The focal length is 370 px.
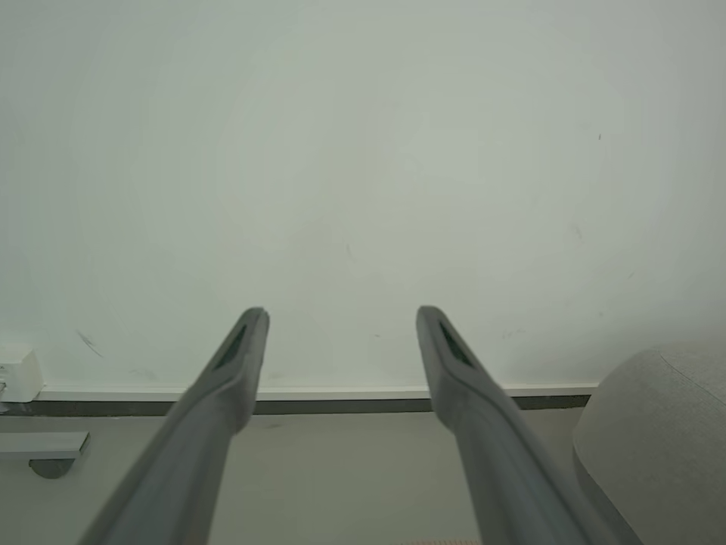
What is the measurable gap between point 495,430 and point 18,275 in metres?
0.769

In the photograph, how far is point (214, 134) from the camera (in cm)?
53.4

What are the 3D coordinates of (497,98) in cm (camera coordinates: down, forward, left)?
(-26.7, 59.0, -20.6)

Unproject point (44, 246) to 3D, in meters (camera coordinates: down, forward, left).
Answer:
(-0.044, 0.545, 0.513)

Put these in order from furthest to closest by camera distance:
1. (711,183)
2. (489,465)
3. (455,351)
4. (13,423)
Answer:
(711,183), (13,423), (455,351), (489,465)

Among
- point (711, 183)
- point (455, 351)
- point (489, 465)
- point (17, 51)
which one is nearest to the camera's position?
point (489, 465)

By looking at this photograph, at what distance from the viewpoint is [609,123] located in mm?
638

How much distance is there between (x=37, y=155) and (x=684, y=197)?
3.628ft

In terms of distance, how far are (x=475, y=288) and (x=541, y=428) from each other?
368 millimetres

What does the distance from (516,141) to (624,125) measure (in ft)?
0.630

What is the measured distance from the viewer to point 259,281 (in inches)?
25.04

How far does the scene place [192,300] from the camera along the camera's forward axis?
62.7 centimetres

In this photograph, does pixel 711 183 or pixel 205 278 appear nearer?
pixel 205 278

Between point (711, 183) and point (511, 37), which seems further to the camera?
point (711, 183)

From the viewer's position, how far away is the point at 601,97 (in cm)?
61.7

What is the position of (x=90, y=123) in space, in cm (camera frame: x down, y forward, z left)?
(-21.6, 49.6, 39.0)

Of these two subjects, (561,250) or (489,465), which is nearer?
(489,465)

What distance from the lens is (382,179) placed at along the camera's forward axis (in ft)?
1.991

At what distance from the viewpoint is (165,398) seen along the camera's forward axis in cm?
68.0

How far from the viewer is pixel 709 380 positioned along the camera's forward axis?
0.486 m

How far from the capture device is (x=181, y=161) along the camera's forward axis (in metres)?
0.540

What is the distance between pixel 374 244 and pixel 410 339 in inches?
8.59

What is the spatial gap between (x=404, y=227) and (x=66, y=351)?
658 millimetres
